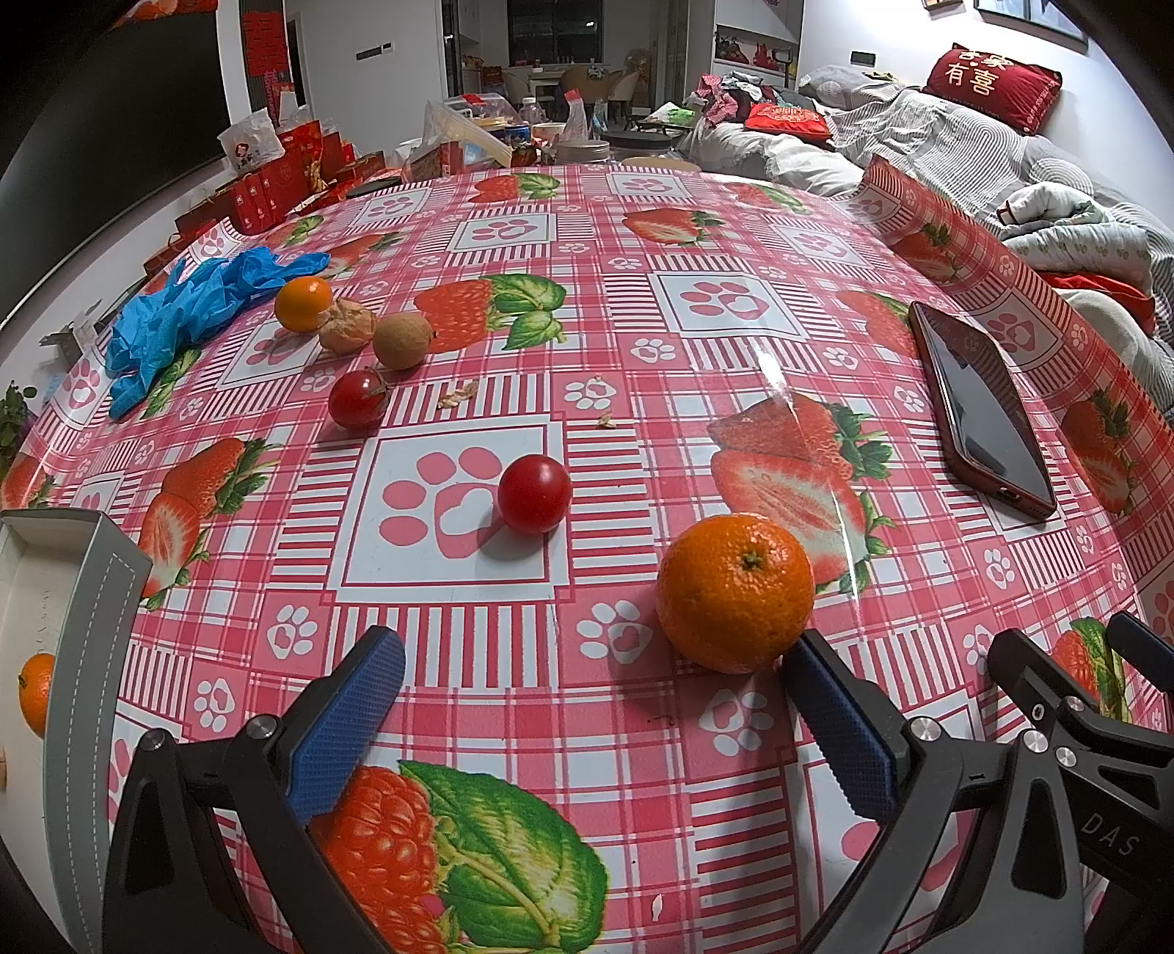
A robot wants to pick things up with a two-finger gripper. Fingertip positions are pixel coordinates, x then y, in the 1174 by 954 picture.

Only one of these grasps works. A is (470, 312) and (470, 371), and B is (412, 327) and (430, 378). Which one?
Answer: B

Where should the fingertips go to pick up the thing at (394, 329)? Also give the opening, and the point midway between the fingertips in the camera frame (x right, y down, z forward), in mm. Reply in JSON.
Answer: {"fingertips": [[368, 357], [448, 355]], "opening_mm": 42, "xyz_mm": [-83, -65, 183]}

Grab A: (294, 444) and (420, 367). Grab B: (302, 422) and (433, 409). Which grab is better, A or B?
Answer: B

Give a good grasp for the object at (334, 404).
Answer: [[321, 422], [412, 401]]

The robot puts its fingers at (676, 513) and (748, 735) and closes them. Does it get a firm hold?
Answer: Yes

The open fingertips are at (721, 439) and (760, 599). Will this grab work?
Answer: No

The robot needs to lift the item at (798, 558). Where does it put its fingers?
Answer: [[705, 513], [726, 735]]

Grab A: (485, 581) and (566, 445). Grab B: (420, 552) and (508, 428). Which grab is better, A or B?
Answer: A

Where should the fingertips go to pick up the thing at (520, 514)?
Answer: [[468, 521], [605, 498]]

